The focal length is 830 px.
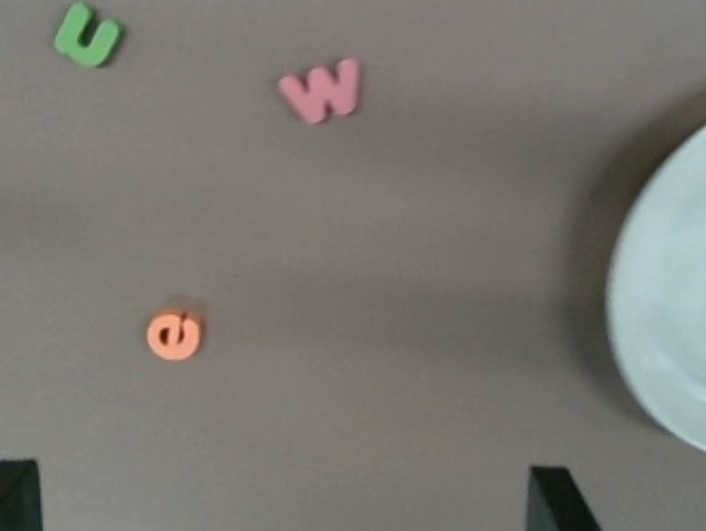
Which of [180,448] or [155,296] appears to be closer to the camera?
[155,296]

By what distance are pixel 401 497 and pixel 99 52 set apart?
0.910 ft

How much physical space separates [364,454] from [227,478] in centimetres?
7.5

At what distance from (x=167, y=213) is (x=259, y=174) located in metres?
0.049

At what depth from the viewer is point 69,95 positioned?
37.5cm

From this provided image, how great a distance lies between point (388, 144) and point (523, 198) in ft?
0.228

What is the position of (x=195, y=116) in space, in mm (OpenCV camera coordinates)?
(-73, -69, 379)

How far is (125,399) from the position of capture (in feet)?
1.436

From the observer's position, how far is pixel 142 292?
0.414 meters

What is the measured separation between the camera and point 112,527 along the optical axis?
0.469 m

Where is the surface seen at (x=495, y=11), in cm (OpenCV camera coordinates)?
(6.3, -11.3, 36.0)

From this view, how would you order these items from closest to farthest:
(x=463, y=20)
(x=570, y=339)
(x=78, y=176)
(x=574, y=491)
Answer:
(x=574, y=491)
(x=463, y=20)
(x=78, y=176)
(x=570, y=339)

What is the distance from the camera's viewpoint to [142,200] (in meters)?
0.395

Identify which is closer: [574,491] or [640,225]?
[574,491]

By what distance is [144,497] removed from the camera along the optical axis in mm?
461

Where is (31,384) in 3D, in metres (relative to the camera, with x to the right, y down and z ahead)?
(-0.167, 0.061, 0.434)

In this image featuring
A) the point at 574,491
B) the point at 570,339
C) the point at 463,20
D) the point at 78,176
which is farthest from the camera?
the point at 570,339

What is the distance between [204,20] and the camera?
36.2 cm

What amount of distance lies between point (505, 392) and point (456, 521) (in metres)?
0.083

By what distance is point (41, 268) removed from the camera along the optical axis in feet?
1.342

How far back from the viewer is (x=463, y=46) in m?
0.366

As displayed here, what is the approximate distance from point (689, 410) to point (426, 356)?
0.439 feet
